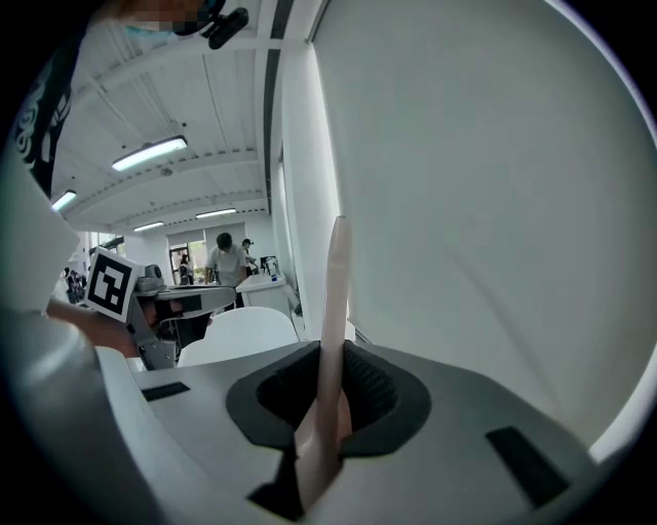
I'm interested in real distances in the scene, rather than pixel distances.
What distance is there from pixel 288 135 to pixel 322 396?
2.761 ft

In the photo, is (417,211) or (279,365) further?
(417,211)

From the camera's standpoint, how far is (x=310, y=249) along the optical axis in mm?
638

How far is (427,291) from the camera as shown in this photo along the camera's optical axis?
29.6cm

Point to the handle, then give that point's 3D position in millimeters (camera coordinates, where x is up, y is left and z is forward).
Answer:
(335, 308), at (-30, -2, 102)

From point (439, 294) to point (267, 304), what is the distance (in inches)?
72.20

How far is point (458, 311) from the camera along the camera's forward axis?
0.230 metres

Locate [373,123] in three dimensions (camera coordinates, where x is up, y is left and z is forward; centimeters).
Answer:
(37.4, -10.7, 32.1)

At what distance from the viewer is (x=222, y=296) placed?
0.192m

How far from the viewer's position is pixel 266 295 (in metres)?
1.737

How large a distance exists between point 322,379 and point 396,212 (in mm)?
356

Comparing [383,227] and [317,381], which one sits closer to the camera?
[317,381]

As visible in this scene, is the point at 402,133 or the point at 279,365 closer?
the point at 279,365

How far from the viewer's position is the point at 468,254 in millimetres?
201

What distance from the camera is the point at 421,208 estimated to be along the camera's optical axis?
0.273m

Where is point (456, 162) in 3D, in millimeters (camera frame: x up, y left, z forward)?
(162, -196, 181)

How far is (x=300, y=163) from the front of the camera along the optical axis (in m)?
0.590

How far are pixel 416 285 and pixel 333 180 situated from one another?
0.550 meters
